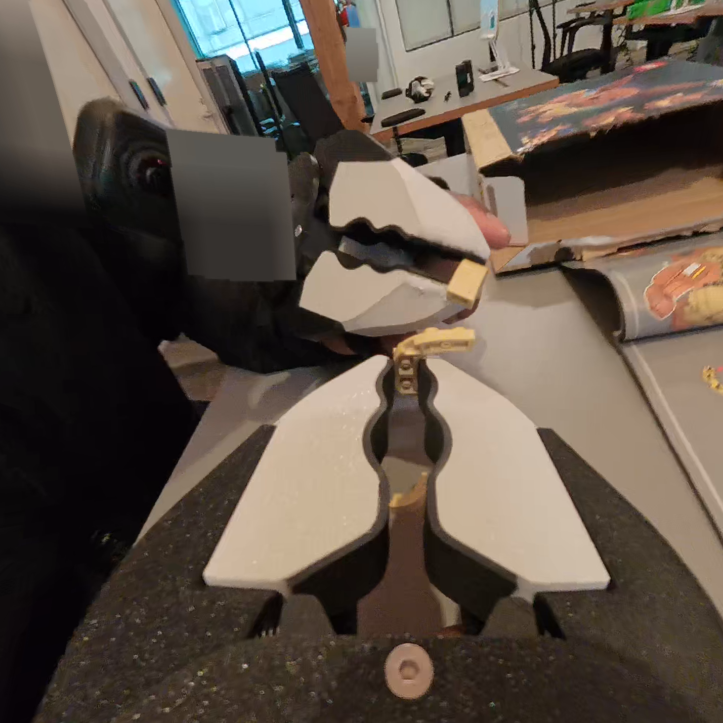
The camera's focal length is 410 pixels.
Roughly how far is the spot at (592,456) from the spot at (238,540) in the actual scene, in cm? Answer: 18.8
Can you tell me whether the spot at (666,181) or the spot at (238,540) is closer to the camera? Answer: spot at (238,540)
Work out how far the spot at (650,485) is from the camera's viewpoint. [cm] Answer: 17.1
